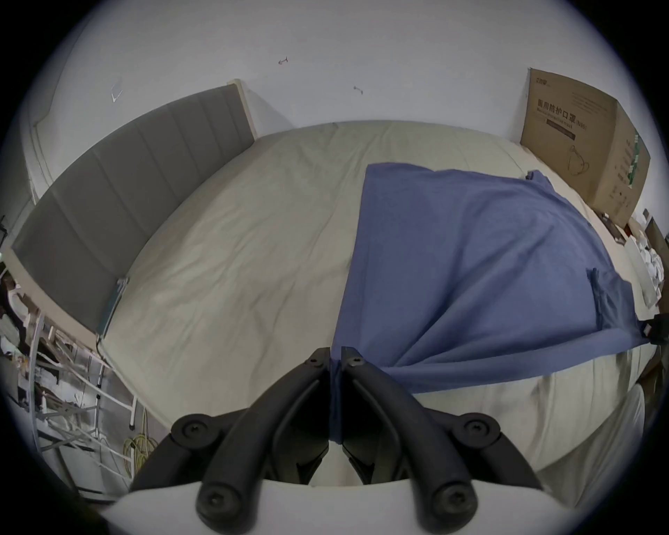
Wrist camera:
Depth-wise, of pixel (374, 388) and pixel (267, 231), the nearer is pixel (374, 388).
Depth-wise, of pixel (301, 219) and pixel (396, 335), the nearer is pixel (396, 335).
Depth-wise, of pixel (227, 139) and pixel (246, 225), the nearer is pixel (246, 225).
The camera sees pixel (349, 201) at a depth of 332 millimeters.
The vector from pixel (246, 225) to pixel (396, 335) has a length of 307 millimeters.
